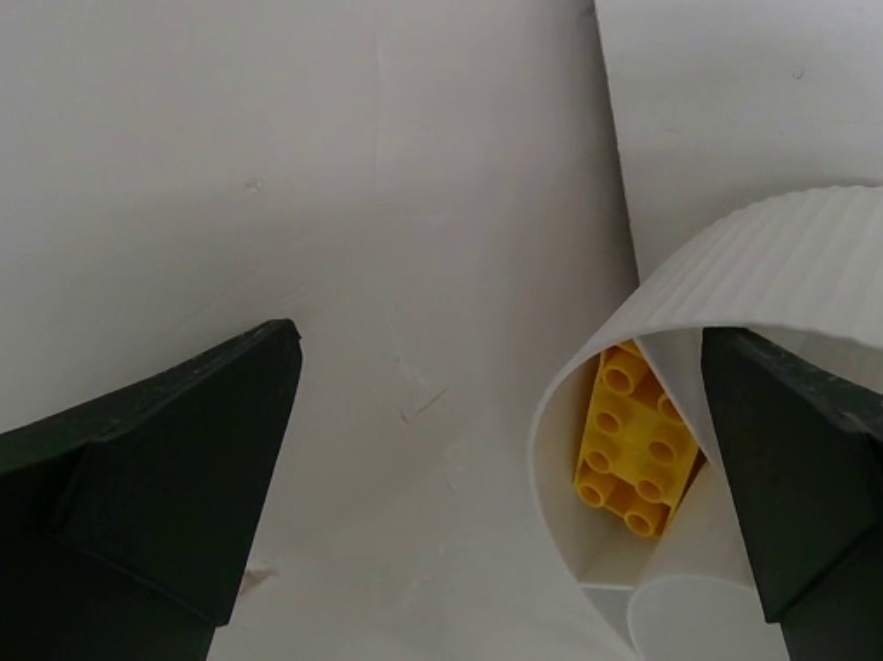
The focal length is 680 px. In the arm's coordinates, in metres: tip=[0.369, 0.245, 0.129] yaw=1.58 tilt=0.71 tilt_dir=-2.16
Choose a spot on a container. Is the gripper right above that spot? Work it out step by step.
Container: pixel (864, 268)
Spot straight below the gripper: (686, 181)
Offset right in the image ≈ 0.064 m
Offset up in the image ≈ 0.020 m (measured in the arm's xy plane; from this camera angle, the point appears below the landing spot)
Image right, in the arm's axes = (cos(yaw), sin(yaw)) = (cos(1.58), sin(1.58)) = (-0.009, 1.000)
Image up, in the arm's axes = (-sin(yaw), cos(yaw)) = (-1.000, -0.009)
Move = offset right * image right + offset up * image up = 0.064 * (-0.009, 1.000) + 0.020 * (-1.000, -0.009) = (-0.021, 0.064) m
Goal = tip + move = (0.369, 0.245) + (-0.021, 0.064) = (0.348, 0.309) m
Distance to move = sqrt((-0.021)^2 + 0.064^2) = 0.067 m
Lined up (within 0.02 m)? 0.067 >= 0.02, so no
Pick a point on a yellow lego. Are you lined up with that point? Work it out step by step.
Yellow lego: pixel (637, 439)
Spot straight below the gripper: (686, 181)
Offset right in the image ≈ 0.020 m (measured in the arm's xy plane; from this camera angle, the point appears left of the landing spot)
Offset up in the image ≈ -0.050 m
Image right, in the arm's axes = (cos(yaw), sin(yaw)) = (cos(1.58), sin(1.58)) = (-0.009, 1.000)
Image up, in the arm's axes = (-sin(yaw), cos(yaw)) = (-1.000, -0.009)
Move = offset right * image right + offset up * image up = 0.020 * (-0.009, 1.000) + (-0.050) * (-1.000, -0.009) = (0.050, 0.020) m
Goal = tip + move = (0.369, 0.245) + (0.050, 0.020) = (0.419, 0.265) m
Distance to move = sqrt(0.050^2 + 0.020^2) = 0.054 m
Lined up (within 0.02 m)? 0.054 >= 0.02, so no
